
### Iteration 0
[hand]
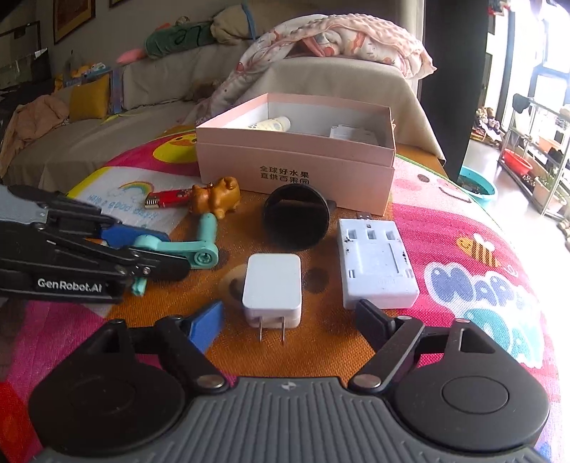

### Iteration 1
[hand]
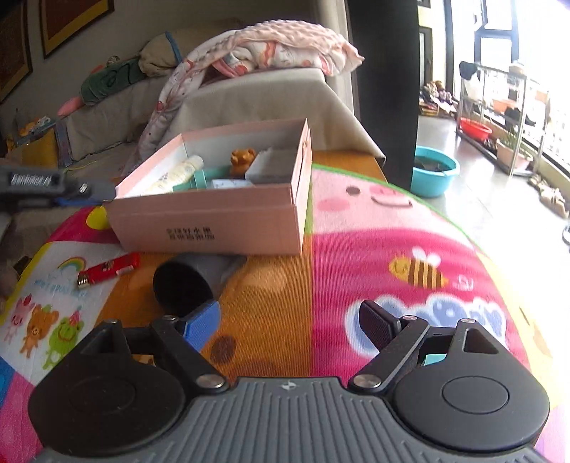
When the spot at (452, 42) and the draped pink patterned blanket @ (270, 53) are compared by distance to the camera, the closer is the draped pink patterned blanket @ (270, 53).
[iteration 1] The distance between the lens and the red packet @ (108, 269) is 226 mm.
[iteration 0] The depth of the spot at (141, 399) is 45 mm.
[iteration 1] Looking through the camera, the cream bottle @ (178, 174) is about 330 mm away.
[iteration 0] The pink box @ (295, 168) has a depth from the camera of 237 mm.
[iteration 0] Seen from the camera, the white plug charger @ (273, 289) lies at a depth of 151 mm.
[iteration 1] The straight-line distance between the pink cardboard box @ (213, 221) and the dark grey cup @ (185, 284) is 60 mm.
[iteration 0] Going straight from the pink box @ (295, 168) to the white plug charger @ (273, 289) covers 128 mm.
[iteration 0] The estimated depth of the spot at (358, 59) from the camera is 415 mm.
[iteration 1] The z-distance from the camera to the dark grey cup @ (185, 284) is 180 mm.
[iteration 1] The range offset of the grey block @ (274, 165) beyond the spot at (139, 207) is 105 mm.
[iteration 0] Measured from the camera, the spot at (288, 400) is 51 mm away.
